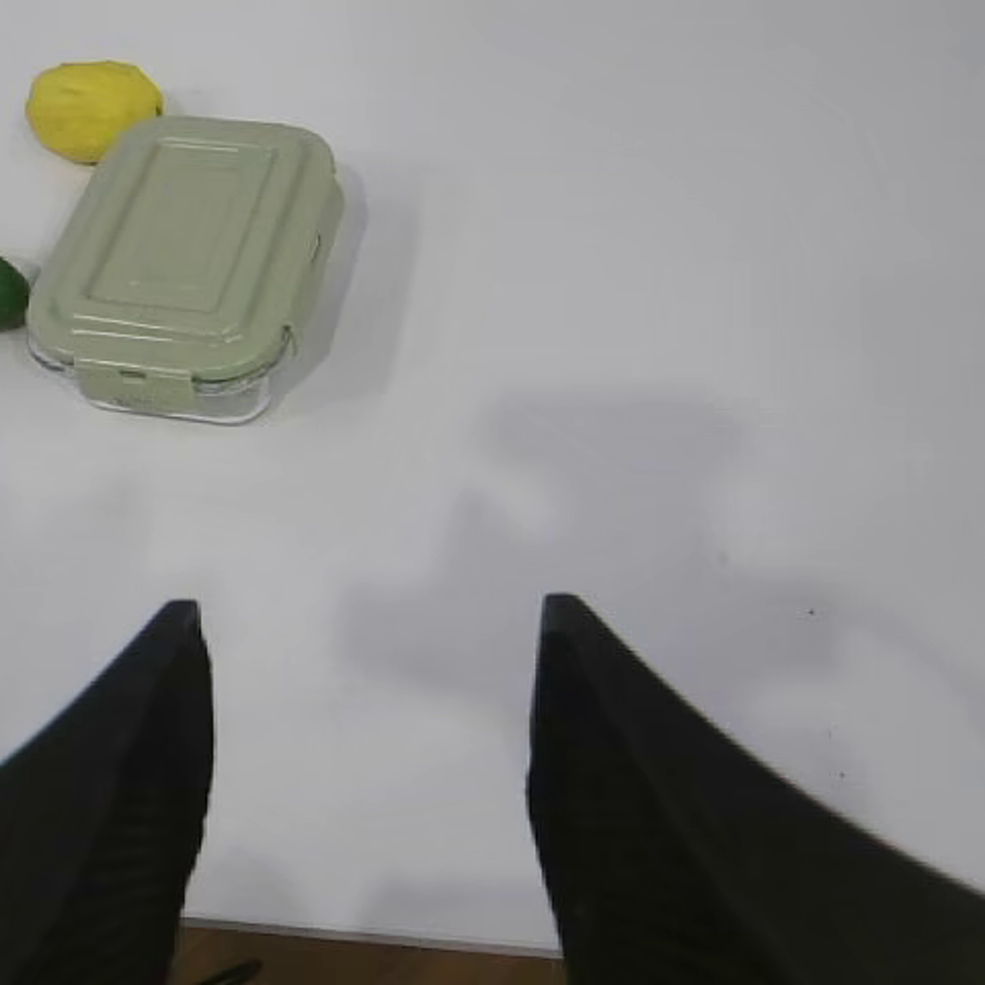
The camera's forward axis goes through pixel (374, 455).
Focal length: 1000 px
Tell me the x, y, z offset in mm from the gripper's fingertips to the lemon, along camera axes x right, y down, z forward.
[-140, -197, 374]
